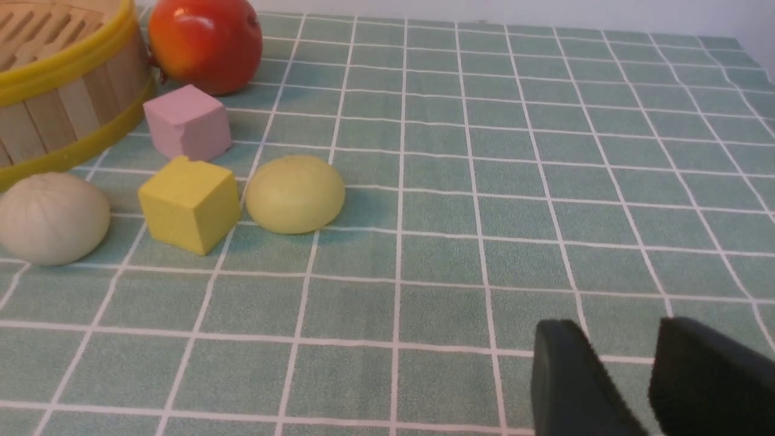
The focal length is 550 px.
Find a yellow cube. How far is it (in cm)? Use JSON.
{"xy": [189, 197], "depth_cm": 28.5}
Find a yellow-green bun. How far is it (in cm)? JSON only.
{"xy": [294, 195], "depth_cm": 29.9}
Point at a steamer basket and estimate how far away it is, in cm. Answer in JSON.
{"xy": [76, 77], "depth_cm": 33.0}
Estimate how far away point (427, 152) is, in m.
0.392
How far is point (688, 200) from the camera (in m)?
0.368
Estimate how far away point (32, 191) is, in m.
0.276
